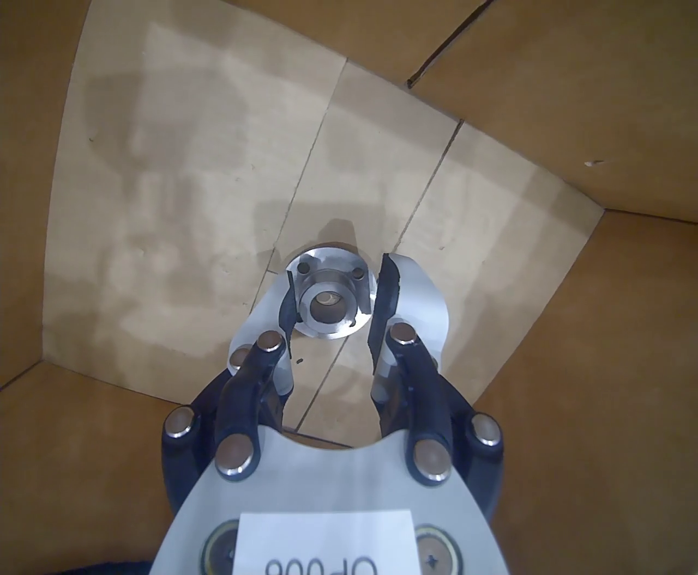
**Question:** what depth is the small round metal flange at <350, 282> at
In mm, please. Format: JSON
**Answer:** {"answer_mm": 127}

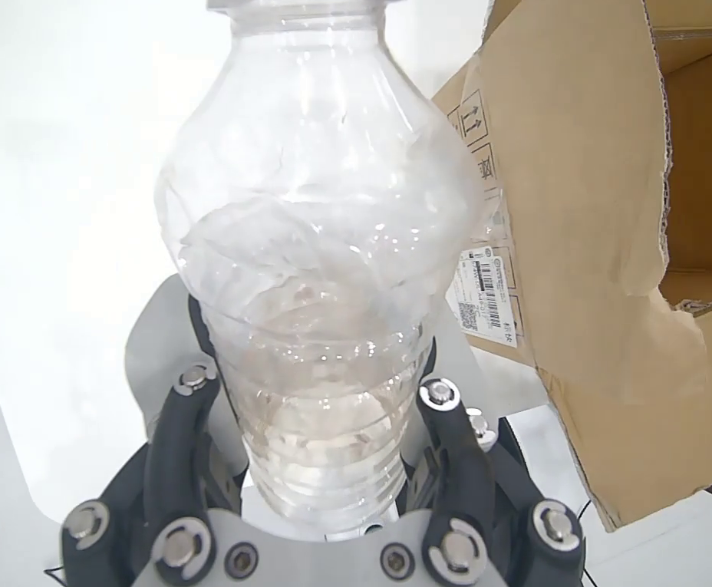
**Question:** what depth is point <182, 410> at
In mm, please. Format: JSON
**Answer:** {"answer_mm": 79}

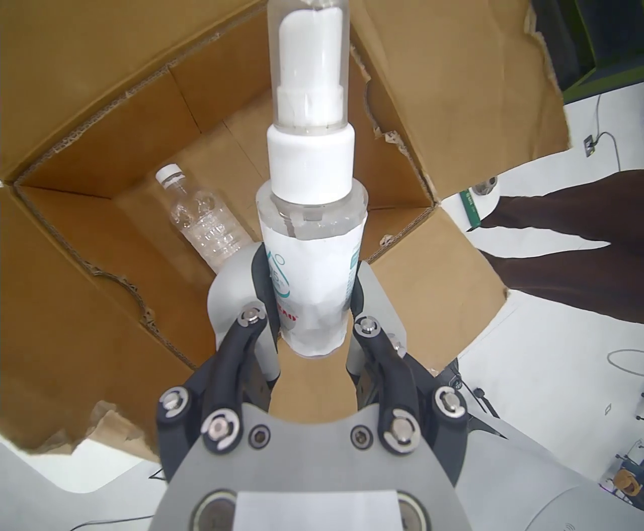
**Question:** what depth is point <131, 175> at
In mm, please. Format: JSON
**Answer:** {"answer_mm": 283}

